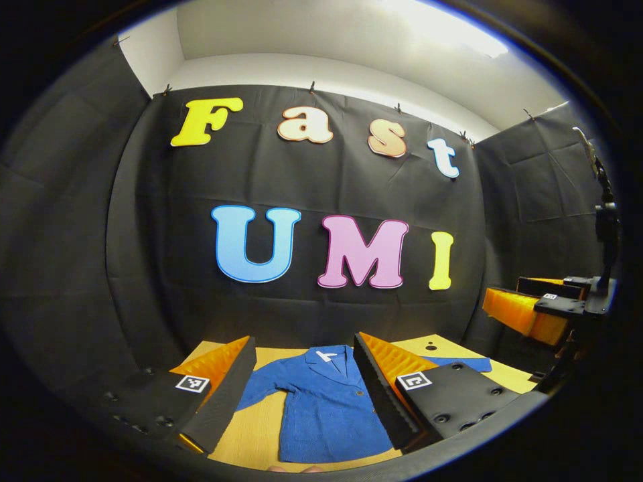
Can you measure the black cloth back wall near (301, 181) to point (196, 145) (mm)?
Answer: approx 514 mm
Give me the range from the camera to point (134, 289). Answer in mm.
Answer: The camera is 611 mm from point (134, 289).
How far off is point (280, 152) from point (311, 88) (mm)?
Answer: Just about 487 mm.
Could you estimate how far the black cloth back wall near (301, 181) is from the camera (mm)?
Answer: Close to 816 mm.
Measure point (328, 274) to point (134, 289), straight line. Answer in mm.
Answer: The distance is about 824 mm.
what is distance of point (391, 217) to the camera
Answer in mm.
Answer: Close to 878 mm.
